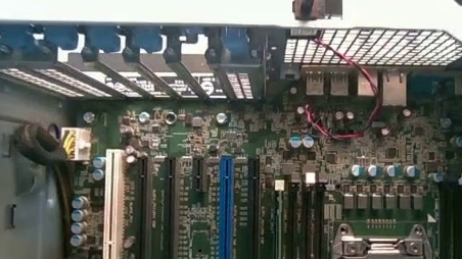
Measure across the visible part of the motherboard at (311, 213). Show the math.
Actual span ≈ 28.2 cm
Endpoints: (73, 234), (453, 202)
Apparent span = √((453 − 73)² + (234 − 202)²) = 381 px
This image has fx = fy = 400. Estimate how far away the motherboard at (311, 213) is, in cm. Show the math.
Depth = focal length × actual span / apparent span = 400 × 28.2 / 381 = 29.6 cm
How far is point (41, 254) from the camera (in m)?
0.272
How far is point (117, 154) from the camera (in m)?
0.289
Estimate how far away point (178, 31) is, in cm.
19.3
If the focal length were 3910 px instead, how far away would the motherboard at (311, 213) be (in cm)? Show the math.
Depth = focal length × actual span / apparent span = 3910 × 28.2 / 381 = 289.4 cm
